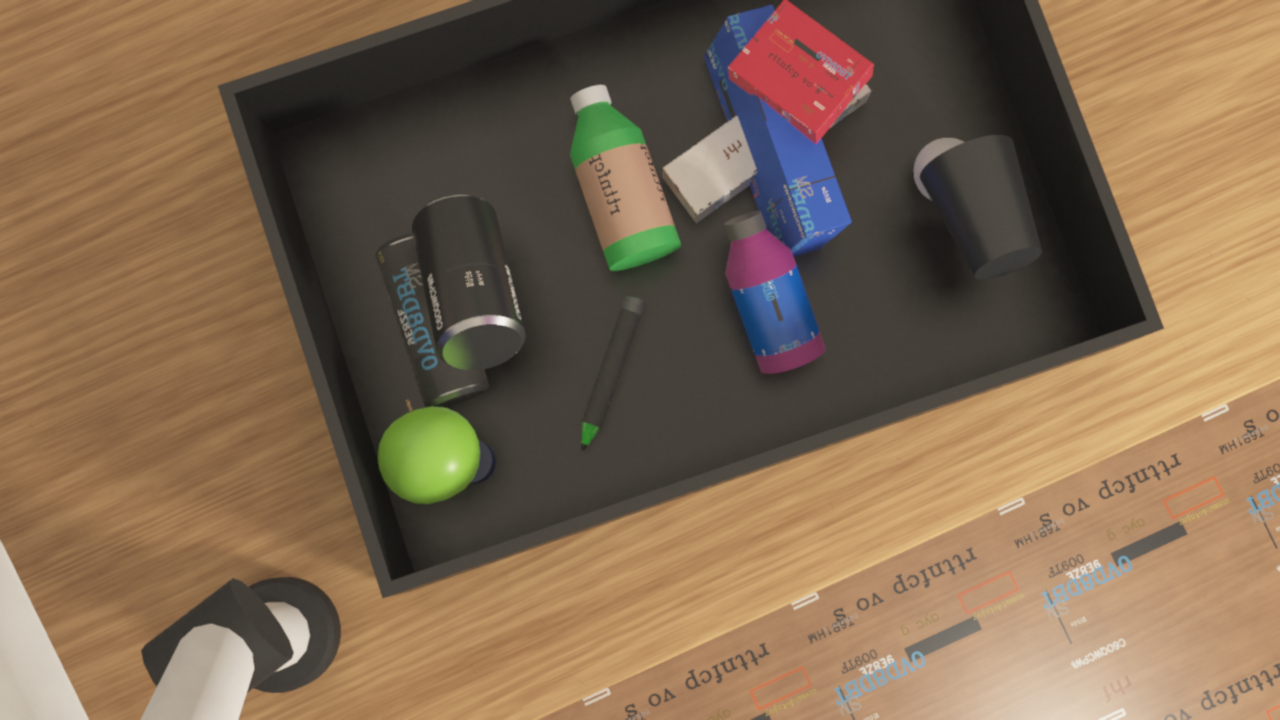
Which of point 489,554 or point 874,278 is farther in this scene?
point 874,278

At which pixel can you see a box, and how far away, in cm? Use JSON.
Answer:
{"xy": [778, 151], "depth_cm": 118.3}

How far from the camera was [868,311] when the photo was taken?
125.9 centimetres

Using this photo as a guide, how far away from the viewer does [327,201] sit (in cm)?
127.3

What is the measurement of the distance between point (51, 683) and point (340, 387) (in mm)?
509

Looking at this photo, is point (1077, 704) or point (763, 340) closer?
point (763, 340)

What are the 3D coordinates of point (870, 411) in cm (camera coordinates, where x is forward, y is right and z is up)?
(125.0, 18.5, -4.1)

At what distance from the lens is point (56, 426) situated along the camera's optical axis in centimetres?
125.7

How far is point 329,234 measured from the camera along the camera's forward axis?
49.98 inches

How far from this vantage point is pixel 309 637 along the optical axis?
1.203 m

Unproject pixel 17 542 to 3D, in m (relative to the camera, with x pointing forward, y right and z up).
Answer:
(1.247, -0.497, -0.146)

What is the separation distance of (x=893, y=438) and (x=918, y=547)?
2.101 ft

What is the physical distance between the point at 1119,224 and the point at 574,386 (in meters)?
0.436

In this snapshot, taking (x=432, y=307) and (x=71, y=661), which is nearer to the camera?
(x=432, y=307)

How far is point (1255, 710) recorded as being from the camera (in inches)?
72.20

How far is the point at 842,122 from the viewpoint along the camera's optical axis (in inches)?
50.25

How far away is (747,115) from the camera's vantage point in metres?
1.219

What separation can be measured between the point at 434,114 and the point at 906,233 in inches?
15.64
